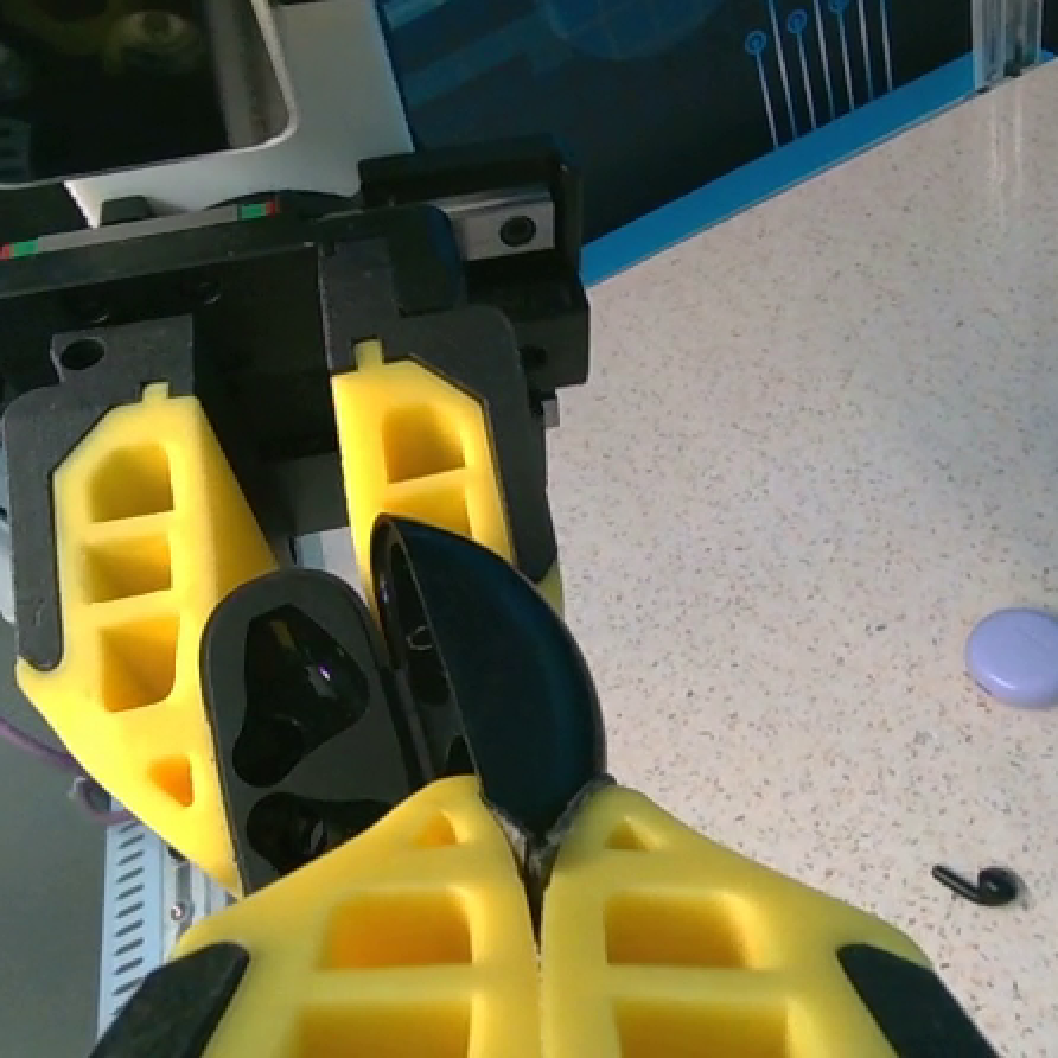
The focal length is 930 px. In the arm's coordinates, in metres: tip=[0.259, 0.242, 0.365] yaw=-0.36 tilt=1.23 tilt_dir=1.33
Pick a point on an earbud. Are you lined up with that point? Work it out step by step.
Earbud: pixel (978, 883)
Going straight down, the gripper lands at: (539, 843)
Error right in the picture ~ 0.077 m
Error up in the picture ~ 0.108 m (measured in the arm's xy plane; from this camera angle, the point appears below the landing spot)
Picture right, in the arm's axes = (cos(yaw), sin(yaw)) = (cos(-0.36), sin(-0.36)) = (0.936, -0.352)
Picture up, in the arm's axes = (-sin(yaw), cos(yaw)) = (0.352, 0.936)
Move = error right * picture right + error up * picture up = 0.077 * (0.936, -0.352) + 0.108 * (0.352, 0.936) = (0.110, 0.074) m
Target = tip + move = (0.259, 0.242) + (0.110, 0.074) = (0.369, 0.316) m
Distance to move = sqrt(0.110**2 + 0.074**2) = 0.133 m
Lined up (within 0.02 m)? 0.133 >= 0.02, so no
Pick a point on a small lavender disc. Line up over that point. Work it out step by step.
Small lavender disc: pixel (1023, 655)
Going straight down, the gripper lands at: (539, 843)
Error right in the picture ~ 0.126 m
Error up in the picture ~ 0.201 m
Picture right, in the arm's axes = (cos(yaw), sin(yaw)) = (cos(-0.36), sin(-0.36)) = (0.936, -0.352)
Picture up, in the arm's axes = (-sin(yaw), cos(yaw)) = (0.352, 0.936)
Move = error right * picture right + error up * picture up = 0.126 * (0.936, -0.352) + 0.201 * (0.352, 0.936) = (0.189, 0.144) m
Target = tip + move = (0.259, 0.242) + (0.189, 0.144) = (0.448, 0.386) m
Distance to move = sqrt(0.189**2 + 0.144**2) = 0.238 m
Lined up before moving (within 0.02 m)? 0.238 >= 0.02, so no
